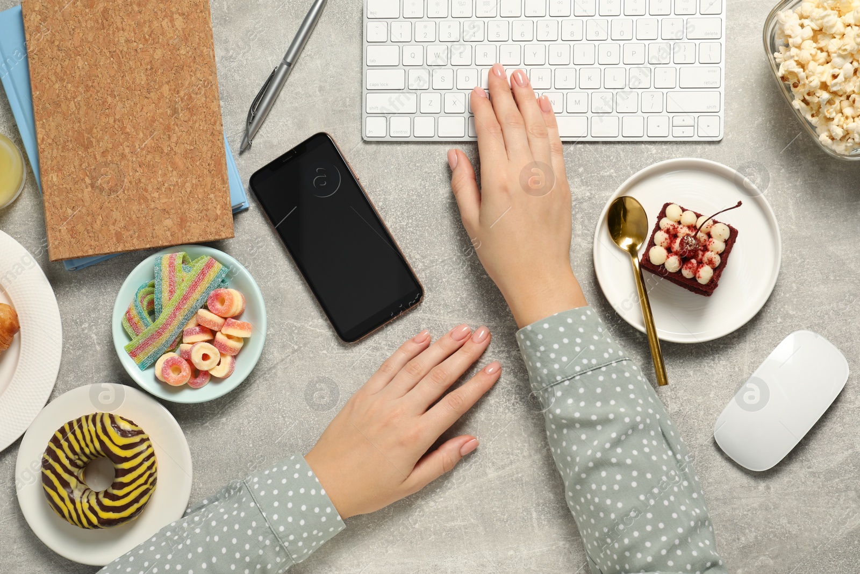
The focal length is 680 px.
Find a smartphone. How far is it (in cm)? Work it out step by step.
Location: (336, 238)
Opposite edges: (285, 153), (386, 322)
Span in the image = √((386 − 285)² + (322 − 153)²) = 197 px
Physical span ≈ 15.3 cm
Distance = focal length × physical span / span in the image = 680 × 15.3 / 197 = 52.8 cm
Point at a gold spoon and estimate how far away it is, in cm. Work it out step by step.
Location: (630, 242)
Opposite edges: (622, 195), (663, 384)
Span in the image = √((663 − 622)² + (384 − 195)²) = 193 px
Physical span ≈ 14.4 cm
Distance = focal length × physical span / span in the image = 680 × 14.4 / 193 = 50.7 cm
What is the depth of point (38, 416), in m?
0.515
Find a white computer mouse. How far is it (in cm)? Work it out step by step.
Location: (781, 401)
Opposite edges: (733, 458), (831, 344)
Span in the image = √((831 − 733)² + (458 − 344)²) = 150 px
Physical span ≈ 11.1 cm
Distance = focal length × physical span / span in the image = 680 × 11.1 / 150 = 50.3 cm
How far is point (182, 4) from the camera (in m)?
0.509
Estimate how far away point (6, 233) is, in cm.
53.5
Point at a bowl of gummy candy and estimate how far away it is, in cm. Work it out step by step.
Location: (188, 324)
Opposite edges: (171, 400), (207, 247)
Span in the image = √((207 − 171)² + (400 − 247)²) = 157 px
Physical span ≈ 11.7 cm
Distance = focal length × physical span / span in the image = 680 × 11.7 / 157 = 50.7 cm
